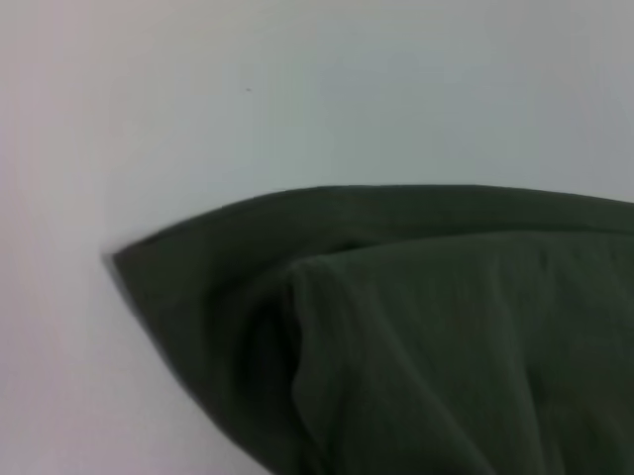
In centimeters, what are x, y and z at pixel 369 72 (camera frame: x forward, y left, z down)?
(26.3, -2.6, -7.3)

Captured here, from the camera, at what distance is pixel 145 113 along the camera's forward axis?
0.20 m

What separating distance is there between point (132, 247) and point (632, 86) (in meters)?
0.35

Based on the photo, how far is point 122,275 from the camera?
0.18 metres

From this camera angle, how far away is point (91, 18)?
194 millimetres

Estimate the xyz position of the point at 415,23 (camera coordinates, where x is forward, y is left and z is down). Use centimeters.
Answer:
(28.9, -5.0, -10.4)

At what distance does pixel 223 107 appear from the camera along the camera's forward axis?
0.703 feet

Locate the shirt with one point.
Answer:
(447, 345)

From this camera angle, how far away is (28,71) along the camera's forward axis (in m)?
0.18

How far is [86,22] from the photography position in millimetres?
193

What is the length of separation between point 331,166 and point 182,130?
0.06m

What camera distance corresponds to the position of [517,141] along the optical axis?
0.31m

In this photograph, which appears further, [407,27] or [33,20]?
[407,27]

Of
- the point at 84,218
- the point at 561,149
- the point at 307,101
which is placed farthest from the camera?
the point at 561,149

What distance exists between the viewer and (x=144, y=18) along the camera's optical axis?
0.673 feet

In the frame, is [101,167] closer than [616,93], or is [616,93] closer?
[101,167]

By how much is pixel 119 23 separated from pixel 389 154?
0.12 m

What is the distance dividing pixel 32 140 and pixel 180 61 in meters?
0.06
